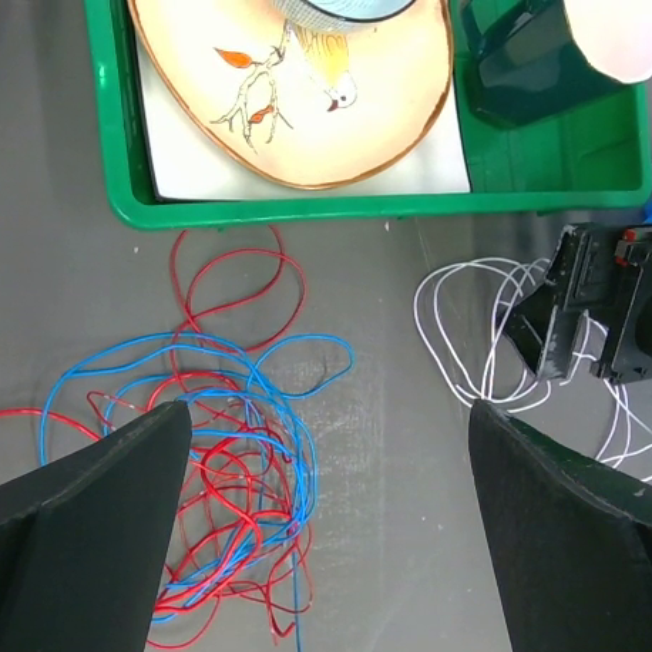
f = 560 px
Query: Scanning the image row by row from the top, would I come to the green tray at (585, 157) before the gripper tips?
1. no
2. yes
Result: 2.
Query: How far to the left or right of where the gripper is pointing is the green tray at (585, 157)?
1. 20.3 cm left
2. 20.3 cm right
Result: 2.
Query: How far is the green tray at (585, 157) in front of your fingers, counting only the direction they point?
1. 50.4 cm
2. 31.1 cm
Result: 2.
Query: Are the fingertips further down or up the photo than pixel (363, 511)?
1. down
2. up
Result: 2.
